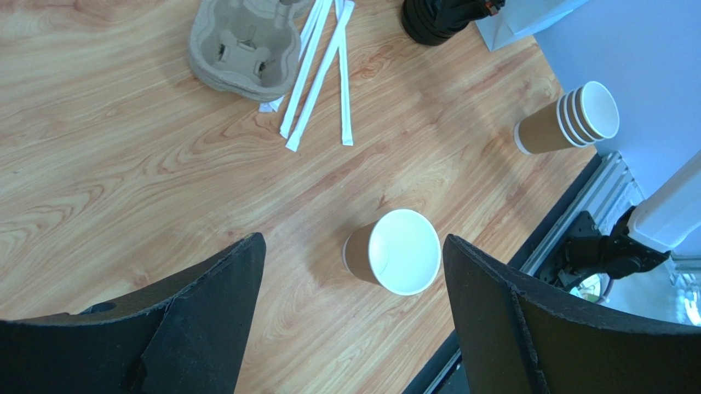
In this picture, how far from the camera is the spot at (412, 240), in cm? Approx. 40.6cm.
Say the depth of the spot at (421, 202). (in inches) Approx. 19.8in.
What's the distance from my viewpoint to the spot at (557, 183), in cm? Approx. 65.6cm.
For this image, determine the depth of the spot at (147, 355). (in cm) Approx. 6.6cm.
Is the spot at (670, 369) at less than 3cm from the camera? No.
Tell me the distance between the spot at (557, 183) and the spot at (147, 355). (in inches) Approx. 28.5in.
